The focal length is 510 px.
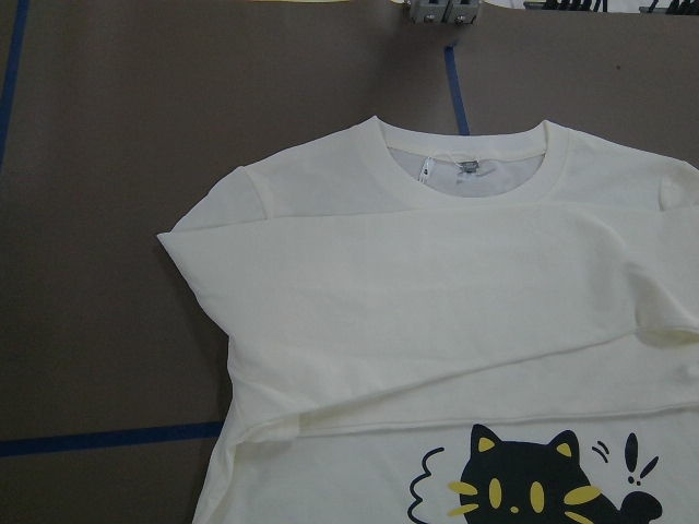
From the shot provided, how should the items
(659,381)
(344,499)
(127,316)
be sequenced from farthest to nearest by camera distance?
(659,381)
(127,316)
(344,499)

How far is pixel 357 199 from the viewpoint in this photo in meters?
0.434

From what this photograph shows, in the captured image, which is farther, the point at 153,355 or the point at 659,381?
the point at 659,381

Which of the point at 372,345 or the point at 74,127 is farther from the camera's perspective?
the point at 74,127

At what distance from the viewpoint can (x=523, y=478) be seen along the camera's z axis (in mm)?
363

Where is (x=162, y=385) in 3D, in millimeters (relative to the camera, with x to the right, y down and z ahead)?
(-132, 85, 358)

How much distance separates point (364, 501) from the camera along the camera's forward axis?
1.130 feet

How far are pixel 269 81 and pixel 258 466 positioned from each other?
0.331 metres

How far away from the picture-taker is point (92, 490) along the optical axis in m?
0.328

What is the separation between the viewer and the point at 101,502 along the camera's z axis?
12.83 inches

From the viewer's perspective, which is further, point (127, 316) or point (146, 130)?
point (146, 130)

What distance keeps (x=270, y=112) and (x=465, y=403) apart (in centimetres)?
29.7

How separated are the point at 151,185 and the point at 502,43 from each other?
377mm

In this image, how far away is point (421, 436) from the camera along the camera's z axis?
1.197ft

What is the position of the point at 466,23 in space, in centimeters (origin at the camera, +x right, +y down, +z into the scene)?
(12.0, -24.9, 52.3)

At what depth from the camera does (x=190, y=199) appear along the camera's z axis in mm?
414

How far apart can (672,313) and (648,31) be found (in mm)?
335

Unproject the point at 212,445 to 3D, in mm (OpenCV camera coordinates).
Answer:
(-94, 124, 348)

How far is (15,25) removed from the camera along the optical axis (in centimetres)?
45.6

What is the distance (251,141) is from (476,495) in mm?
332

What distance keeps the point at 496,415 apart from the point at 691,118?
15.18 inches

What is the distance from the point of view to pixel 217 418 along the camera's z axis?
35.5cm

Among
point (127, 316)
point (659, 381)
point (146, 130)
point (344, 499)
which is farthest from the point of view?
point (146, 130)
